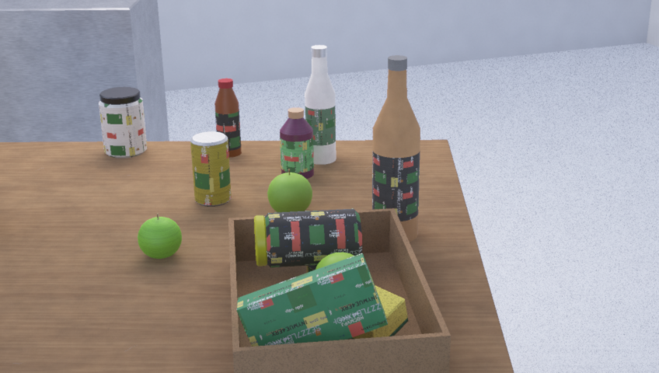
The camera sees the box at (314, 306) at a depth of 1.11 m.
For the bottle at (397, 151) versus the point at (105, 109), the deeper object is the point at (105, 109).
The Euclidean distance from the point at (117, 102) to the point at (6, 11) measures 1.00 m.
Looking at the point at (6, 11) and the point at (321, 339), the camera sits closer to the point at (321, 339).
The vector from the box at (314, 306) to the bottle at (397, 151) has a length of 0.41 m.
